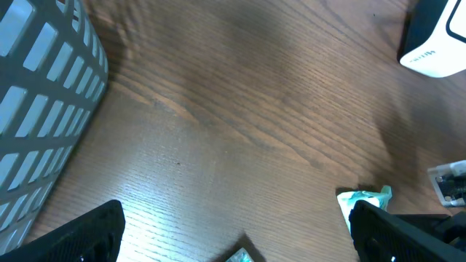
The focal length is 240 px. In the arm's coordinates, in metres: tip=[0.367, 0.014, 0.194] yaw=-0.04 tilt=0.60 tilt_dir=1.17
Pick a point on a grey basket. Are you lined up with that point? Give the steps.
Grey basket: at (54, 65)
Spot straight below the gripper: (194, 173)
Gap right in the picture ~ -0.092 m
Gap up in the picture ~ 0.073 m
Picture right, in the arm's axes = (cos(yaw), sin(yaw)) = (cos(-0.04), sin(-0.04)) = (0.999, -0.040)
Picture up, in the arm's axes = (-sin(yaw), cos(yaw)) = (0.040, 0.999)
Move = gap right * picture right + gap up * picture up = -0.092 * (0.999, -0.040) + 0.073 * (0.040, 0.999) = (-0.089, 0.077) m
Target = tip + move = (0.367, 0.014) + (-0.089, 0.077) = (0.278, 0.091) m
Length of the move = sqrt((-0.089)**2 + 0.077**2) = 0.118 m
Lined up (within 0.02 m)? 0.118 >= 0.02, so no
